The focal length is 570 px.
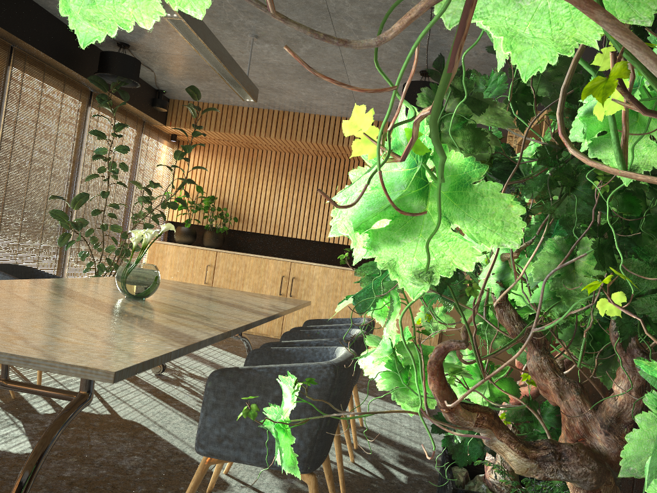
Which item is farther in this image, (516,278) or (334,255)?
(334,255)

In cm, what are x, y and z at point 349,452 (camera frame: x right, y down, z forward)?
(14, 143, 394)

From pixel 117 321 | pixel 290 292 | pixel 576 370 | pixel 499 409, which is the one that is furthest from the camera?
pixel 290 292

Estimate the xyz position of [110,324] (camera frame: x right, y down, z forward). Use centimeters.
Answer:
(-104, 37, 271)

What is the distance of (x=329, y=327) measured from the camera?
430 centimetres

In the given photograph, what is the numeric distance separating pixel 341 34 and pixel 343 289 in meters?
4.44

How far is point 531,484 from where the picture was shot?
4.65 ft

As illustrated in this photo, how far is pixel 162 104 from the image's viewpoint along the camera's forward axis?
8.34m

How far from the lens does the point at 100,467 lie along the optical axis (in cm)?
330

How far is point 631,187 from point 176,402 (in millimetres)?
4483

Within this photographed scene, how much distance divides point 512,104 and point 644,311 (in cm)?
56

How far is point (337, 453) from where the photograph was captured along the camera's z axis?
11.3 ft

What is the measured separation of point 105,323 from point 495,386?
2.23 metres

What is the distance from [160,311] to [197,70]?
15.1 feet

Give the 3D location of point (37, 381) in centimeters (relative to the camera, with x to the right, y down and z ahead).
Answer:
(-236, 110, 462)

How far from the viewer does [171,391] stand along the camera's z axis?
5128 millimetres

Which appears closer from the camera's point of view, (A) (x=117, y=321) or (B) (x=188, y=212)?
(A) (x=117, y=321)

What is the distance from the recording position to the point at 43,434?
2.33 meters

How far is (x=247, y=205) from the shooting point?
9.80 m

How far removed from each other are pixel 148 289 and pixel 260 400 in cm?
164

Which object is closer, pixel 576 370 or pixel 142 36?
pixel 576 370

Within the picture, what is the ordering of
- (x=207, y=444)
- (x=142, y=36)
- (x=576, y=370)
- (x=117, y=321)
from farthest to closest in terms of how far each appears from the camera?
(x=142, y=36)
(x=117, y=321)
(x=207, y=444)
(x=576, y=370)

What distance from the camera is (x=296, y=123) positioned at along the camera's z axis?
8.58 meters
